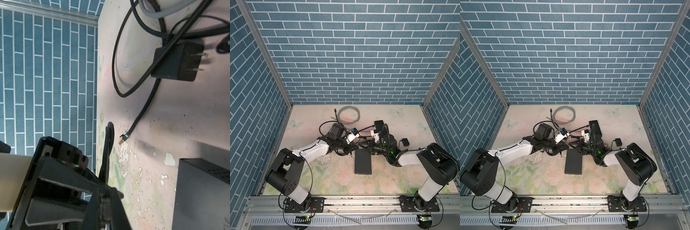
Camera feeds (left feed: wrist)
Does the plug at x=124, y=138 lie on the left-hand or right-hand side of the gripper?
right
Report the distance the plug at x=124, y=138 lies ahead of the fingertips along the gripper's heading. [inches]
Approx. 7.2in.
